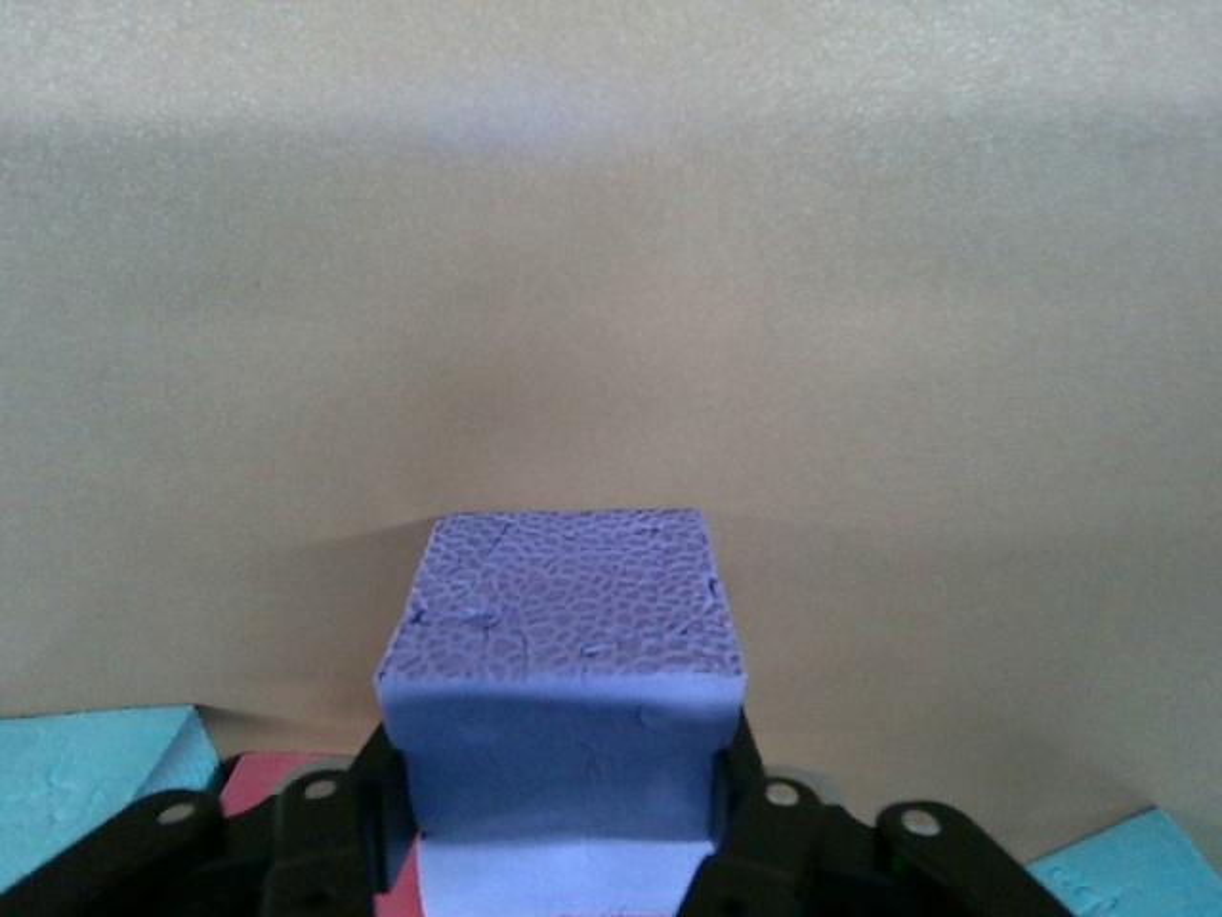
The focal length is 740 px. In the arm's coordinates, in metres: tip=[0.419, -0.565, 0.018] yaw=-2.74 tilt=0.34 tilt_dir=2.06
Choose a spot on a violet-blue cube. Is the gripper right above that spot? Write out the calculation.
Violet-blue cube: at (560, 669)
Where the gripper would land: (570, 746)
Offset right in the picture ≈ 0.001 m
Offset up in the picture ≈ 0.043 m
Picture right, in the arm's axes = (cos(yaw), sin(yaw)) = (cos(-2.74), sin(-2.74)) = (-0.920, -0.391)
Picture up, in the arm's axes = (-sin(yaw), cos(yaw)) = (0.391, -0.920)
Move = offset right * picture right + offset up * picture up = 0.001 * (-0.920, -0.391) + 0.043 * (0.391, -0.920) = (0.016, -0.040) m
New position = tip + move = (0.419, -0.565) + (0.016, -0.040) = (0.435, -0.605) m
Length of the move = sqrt(0.016^2 + (-0.040)^2) = 0.043 m
Lined up (within 0.02 m)? 0.043 >= 0.02, so no
